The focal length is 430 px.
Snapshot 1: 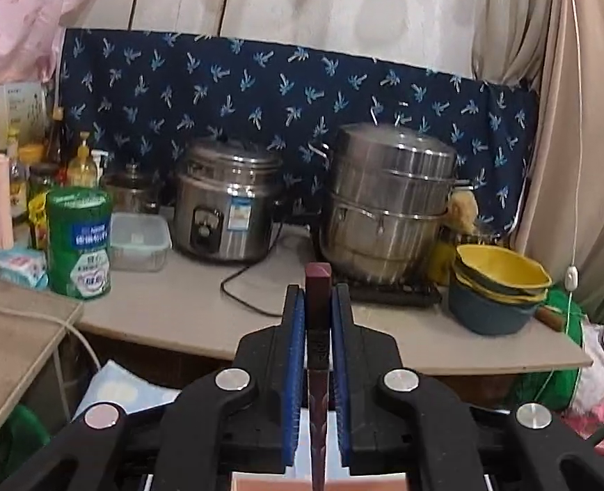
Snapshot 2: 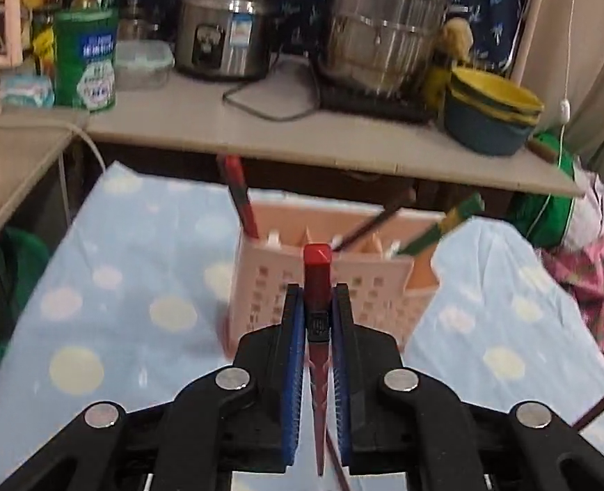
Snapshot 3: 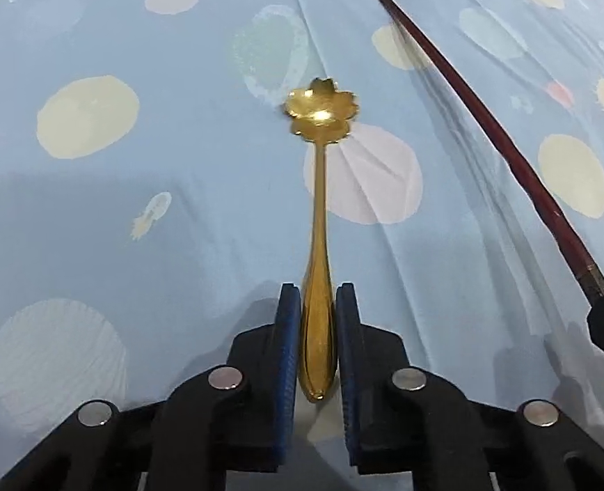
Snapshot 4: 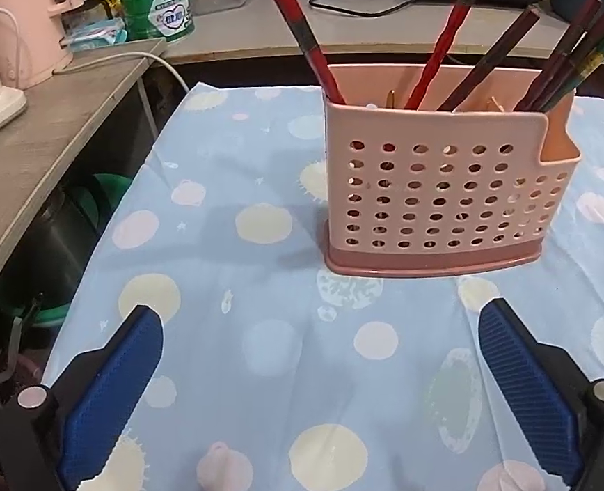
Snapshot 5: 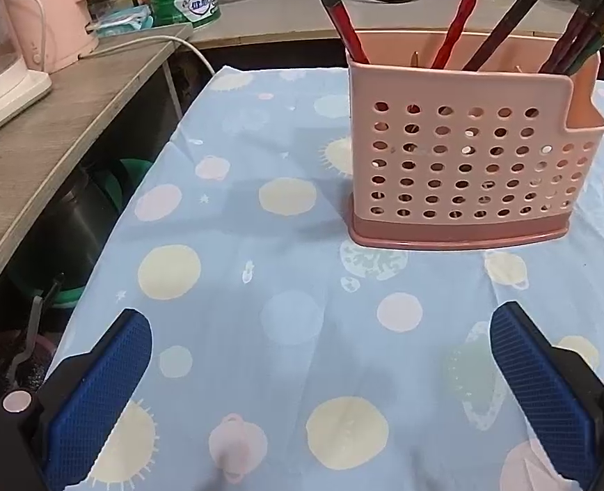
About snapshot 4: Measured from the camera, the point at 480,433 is 239 mm away.
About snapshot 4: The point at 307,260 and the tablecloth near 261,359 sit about 92 mm from each other.
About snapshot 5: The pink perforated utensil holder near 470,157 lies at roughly 254 mm from the camera.
